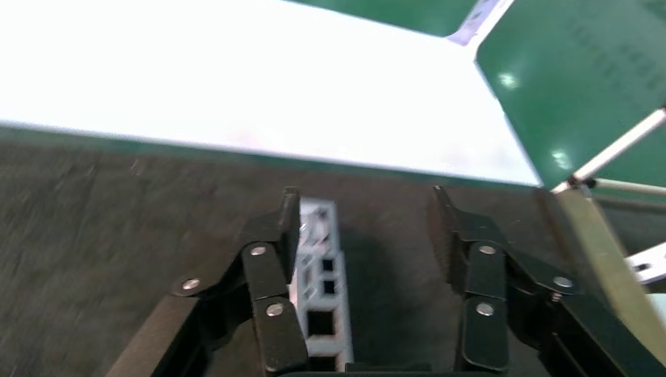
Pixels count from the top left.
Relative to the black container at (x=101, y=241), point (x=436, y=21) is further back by 20 in.
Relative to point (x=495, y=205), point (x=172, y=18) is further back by 6 in.
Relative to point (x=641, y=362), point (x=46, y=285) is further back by 4 in.
